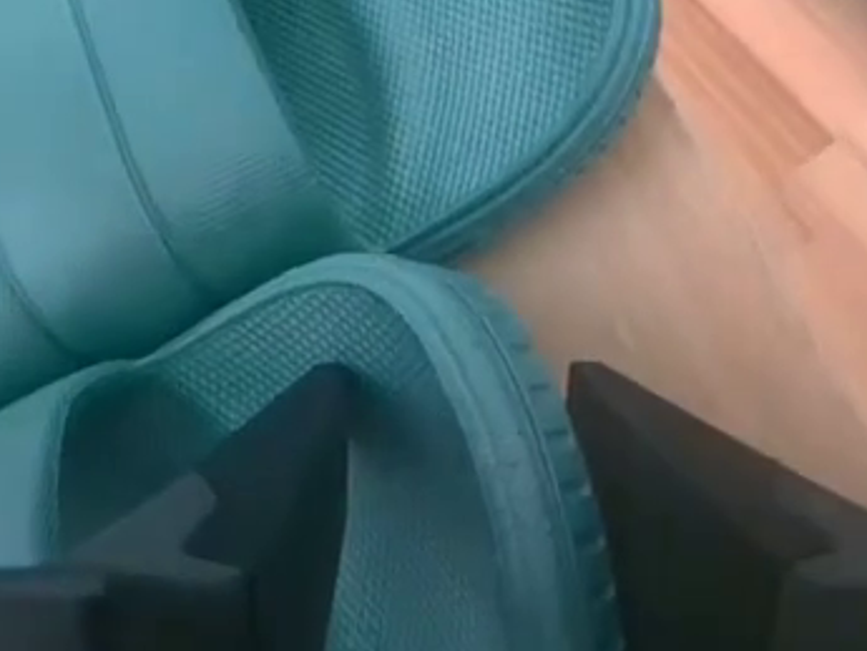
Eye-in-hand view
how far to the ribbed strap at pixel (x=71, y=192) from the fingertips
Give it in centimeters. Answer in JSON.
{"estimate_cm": 6.7}
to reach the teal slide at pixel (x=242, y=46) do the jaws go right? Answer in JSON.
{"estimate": false}
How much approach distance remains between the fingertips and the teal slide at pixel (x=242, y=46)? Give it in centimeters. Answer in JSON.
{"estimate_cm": 2.9}
